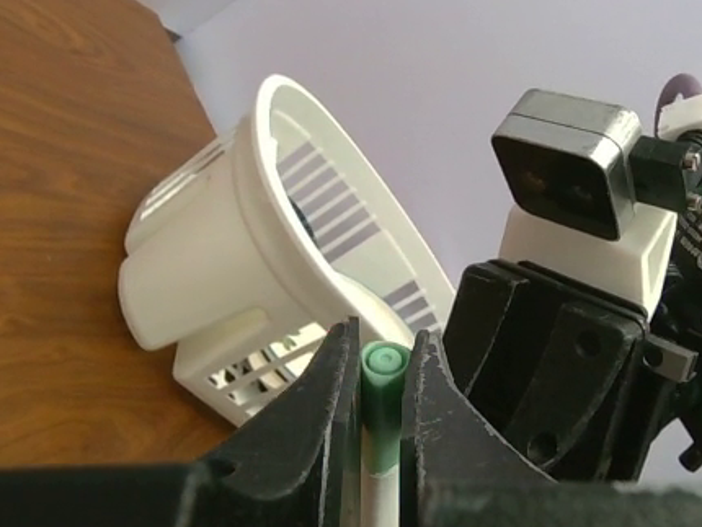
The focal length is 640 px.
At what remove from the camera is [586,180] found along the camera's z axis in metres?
0.181

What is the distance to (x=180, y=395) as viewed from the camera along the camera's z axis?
1.604 ft

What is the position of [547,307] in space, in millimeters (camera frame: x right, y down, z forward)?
(64, 14, 201)

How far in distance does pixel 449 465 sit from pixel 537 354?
135mm

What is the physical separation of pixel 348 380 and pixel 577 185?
110 mm

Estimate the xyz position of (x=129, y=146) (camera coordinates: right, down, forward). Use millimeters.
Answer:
(-206, -111, 620)

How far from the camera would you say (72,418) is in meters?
0.393

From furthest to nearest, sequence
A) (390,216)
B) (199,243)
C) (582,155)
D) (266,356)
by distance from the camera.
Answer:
(390,216), (266,356), (199,243), (582,155)

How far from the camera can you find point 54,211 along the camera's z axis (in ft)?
1.559

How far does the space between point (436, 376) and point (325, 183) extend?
619mm

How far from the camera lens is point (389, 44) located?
827mm

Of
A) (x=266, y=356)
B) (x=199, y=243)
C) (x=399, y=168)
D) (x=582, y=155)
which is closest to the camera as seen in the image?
(x=582, y=155)

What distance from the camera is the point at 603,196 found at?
0.594 feet

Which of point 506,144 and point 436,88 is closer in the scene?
point 506,144

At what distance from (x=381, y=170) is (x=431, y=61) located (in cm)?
15.4

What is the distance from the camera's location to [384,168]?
2.690 ft

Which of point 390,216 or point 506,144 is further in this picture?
point 390,216

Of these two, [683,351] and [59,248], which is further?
[59,248]

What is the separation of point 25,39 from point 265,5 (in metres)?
0.412

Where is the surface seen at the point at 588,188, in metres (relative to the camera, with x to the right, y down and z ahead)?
(0.071, -0.022, 0.184)

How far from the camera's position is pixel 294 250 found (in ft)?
1.325

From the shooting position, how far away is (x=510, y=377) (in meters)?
0.206

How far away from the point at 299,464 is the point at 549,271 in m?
0.155
